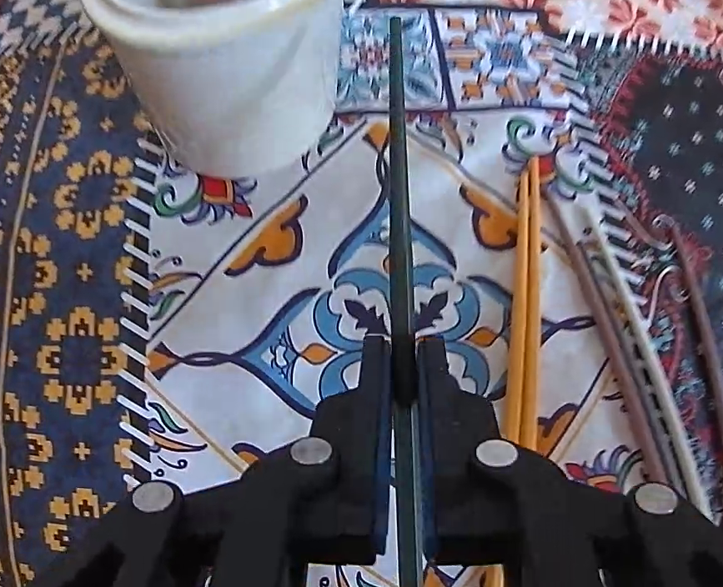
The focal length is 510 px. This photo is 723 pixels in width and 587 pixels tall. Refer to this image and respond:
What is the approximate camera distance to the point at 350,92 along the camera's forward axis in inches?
8.68

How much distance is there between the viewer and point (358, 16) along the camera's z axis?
0.767 feet

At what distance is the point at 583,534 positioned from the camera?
0.208 ft

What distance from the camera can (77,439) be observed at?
6.77 inches

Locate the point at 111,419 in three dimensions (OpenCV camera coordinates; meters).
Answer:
(-0.095, 0.050, 0.175)

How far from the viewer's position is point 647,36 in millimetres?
245

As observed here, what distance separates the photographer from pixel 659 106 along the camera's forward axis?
230 mm

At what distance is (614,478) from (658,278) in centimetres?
9.0

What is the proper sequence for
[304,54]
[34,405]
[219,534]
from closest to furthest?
[219,534] < [304,54] < [34,405]

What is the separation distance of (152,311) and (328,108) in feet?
0.359

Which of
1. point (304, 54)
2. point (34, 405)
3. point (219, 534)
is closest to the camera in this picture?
point (219, 534)

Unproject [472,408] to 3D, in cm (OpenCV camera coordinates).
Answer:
(2.1, 2.3, 9.5)

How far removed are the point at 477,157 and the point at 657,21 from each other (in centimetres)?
17.8

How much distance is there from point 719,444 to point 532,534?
0.593 feet

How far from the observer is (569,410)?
0.185 meters

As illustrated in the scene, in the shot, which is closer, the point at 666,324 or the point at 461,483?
the point at 461,483

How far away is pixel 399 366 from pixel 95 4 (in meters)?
0.134

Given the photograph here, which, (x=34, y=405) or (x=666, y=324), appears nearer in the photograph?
(x=34, y=405)

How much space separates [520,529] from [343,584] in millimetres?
124

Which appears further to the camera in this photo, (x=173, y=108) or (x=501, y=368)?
(x=501, y=368)

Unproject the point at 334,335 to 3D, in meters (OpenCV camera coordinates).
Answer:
(-0.010, 0.016, 0.190)

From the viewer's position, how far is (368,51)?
22.8 cm

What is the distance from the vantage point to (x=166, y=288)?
19.1 cm
